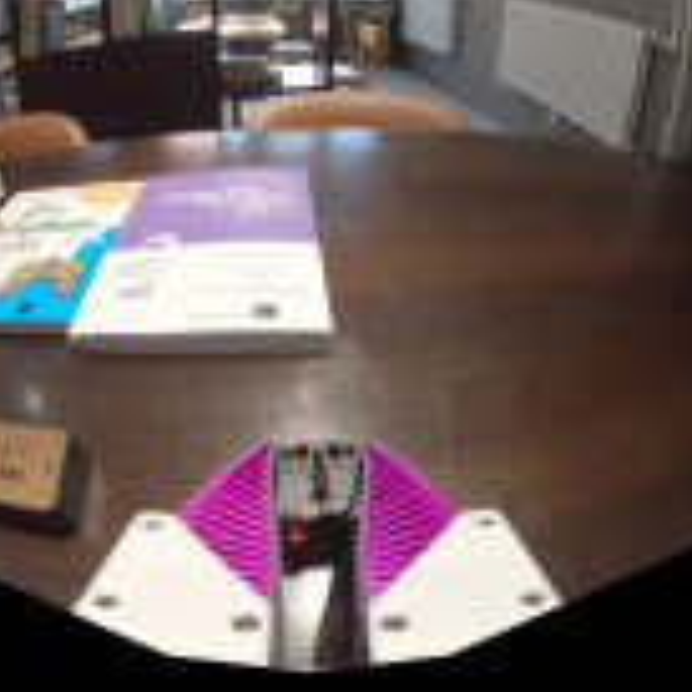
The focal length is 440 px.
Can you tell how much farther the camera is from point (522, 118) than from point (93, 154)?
The camera's distance to point (522, 118) is greater than its distance to point (93, 154) by 235.7 centimeters.

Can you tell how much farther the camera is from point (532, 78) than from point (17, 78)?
The camera's distance to point (532, 78) is greater than its distance to point (17, 78) by 147.6 centimeters.

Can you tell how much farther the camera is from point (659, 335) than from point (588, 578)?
The camera's distance to point (659, 335) is greater than its distance to point (588, 578) by 15.0 centimeters.

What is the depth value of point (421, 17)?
The range from the camera to point (421, 17) is 395.8 centimeters.

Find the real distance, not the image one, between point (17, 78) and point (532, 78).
distance from point (17, 78) to point (532, 78) is roughly 308.4 centimeters

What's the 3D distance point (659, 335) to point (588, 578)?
The actual distance between point (659, 335) and point (588, 578) is close to 26.1 centimeters.

